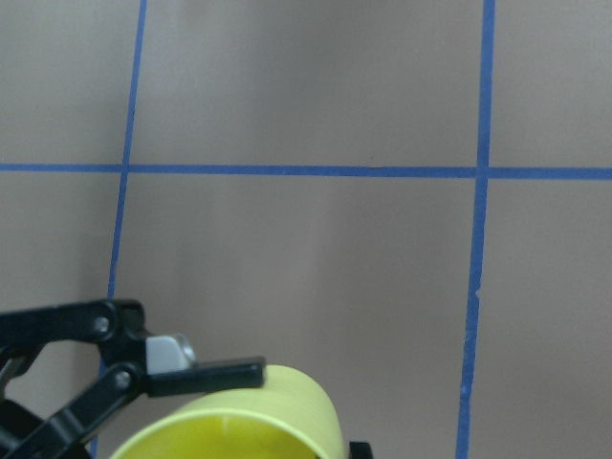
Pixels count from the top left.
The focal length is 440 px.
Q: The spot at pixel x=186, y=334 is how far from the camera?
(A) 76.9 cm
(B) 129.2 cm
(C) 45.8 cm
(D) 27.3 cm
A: (C) 45.8 cm
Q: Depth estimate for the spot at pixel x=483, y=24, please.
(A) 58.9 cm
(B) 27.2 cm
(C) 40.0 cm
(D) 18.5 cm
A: (C) 40.0 cm
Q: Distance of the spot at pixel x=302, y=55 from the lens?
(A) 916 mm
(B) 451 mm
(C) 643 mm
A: (B) 451 mm
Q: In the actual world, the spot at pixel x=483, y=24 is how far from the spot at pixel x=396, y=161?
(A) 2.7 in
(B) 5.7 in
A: (B) 5.7 in
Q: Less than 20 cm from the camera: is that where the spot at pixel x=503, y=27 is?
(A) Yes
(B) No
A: (B) No
